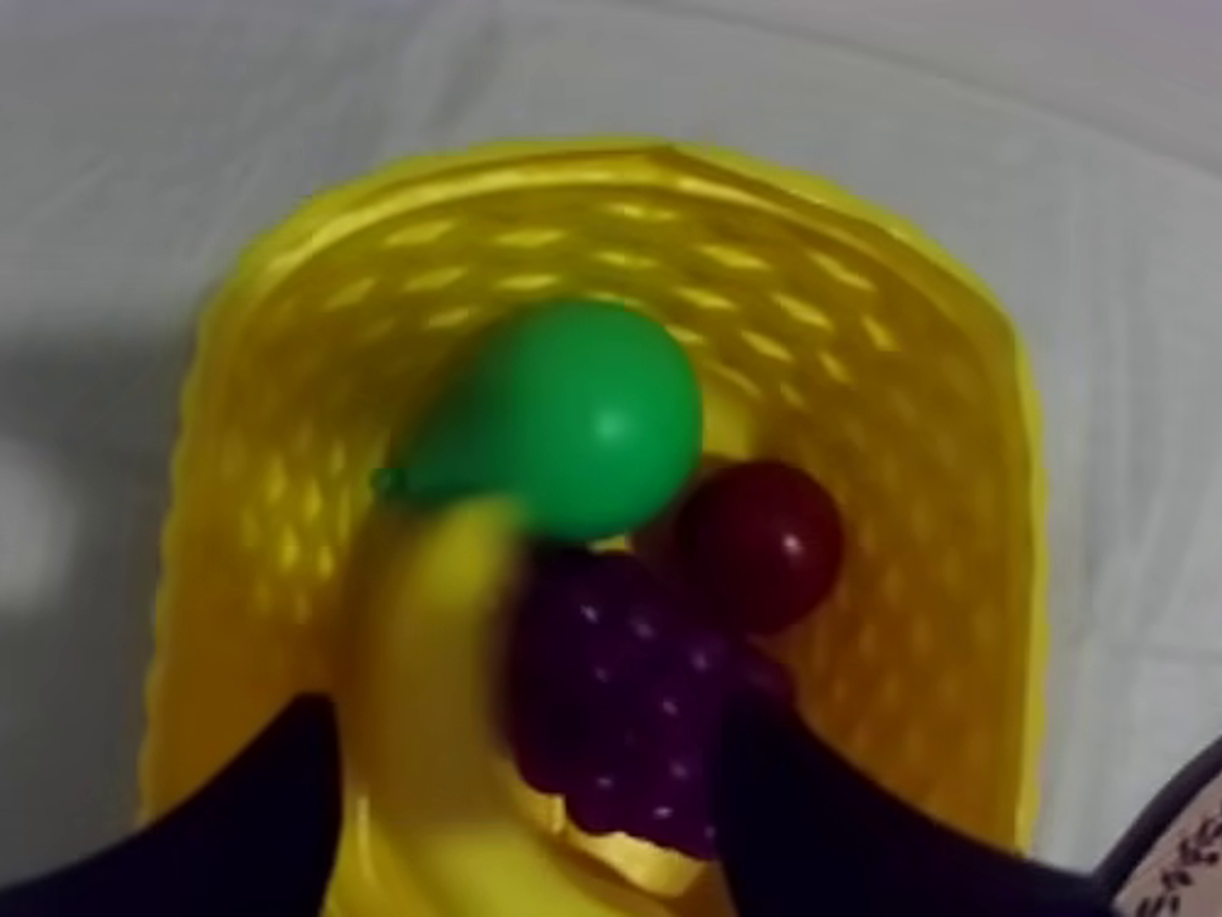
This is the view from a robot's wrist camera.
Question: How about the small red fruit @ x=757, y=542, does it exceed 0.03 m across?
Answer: yes

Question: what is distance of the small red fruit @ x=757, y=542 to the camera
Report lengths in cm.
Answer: 26.8 cm

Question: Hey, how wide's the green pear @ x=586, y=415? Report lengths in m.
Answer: 0.075 m

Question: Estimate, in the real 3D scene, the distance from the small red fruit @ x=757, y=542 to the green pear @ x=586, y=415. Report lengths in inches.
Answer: 2.5 in

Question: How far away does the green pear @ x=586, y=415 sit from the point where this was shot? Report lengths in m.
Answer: 0.256 m

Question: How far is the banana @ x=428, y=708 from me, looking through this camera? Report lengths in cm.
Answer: 25.2 cm

